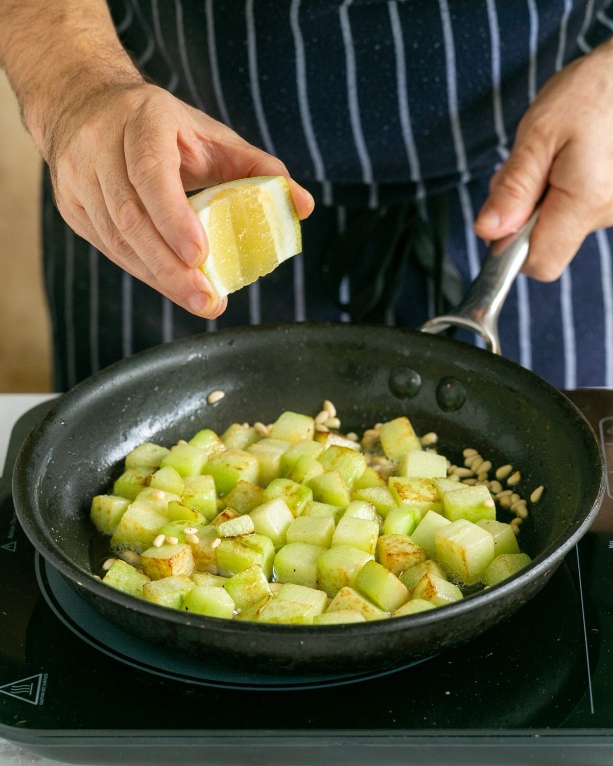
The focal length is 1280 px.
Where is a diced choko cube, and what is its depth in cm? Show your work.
Location: (464, 550)
Opposite edges: (450, 524), (478, 578)
Span in the image = √((478 - 450)² + (578 - 524)²) = 61 px
Physical span ≈ 2.9 cm
Distance = focal length · physical span / span in the image = 1280 · 2.9 / 61 = 60.9 cm
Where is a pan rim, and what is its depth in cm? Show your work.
Location: (288, 629)
Opposite edges: (17, 496), (596, 505)
Span in the image = √((596 - 17)² + (505 - 496)²) = 579 px
Physical span ≈ 24.6 cm
Distance = focal length · physical span / span in the image = 1280 · 24.6 / 579 = 54.4 cm
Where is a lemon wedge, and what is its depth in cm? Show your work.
Location: (248, 229)
Opposite edges: (220, 300), (269, 175)
Span in the image = √((269 - 220)² + (300 - 175)²) = 134 px
Physical span ≈ 6.2 cm
Distance = focal length · physical span / span in the image = 1280 · 6.2 / 134 = 59.2 cm
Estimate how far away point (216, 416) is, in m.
0.754
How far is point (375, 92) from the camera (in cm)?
82.0
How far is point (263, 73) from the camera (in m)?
0.813
